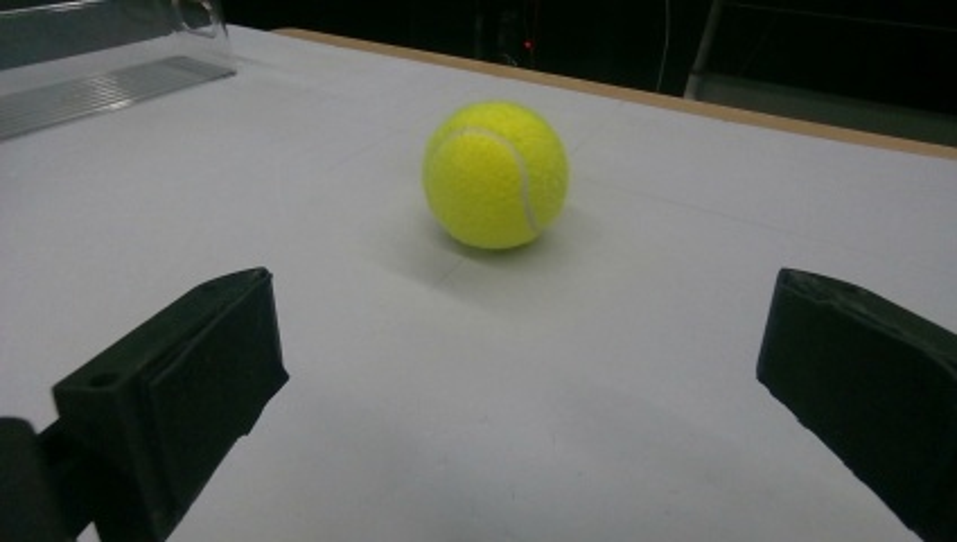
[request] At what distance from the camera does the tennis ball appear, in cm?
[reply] 19.6cm
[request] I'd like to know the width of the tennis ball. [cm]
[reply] 6.3cm
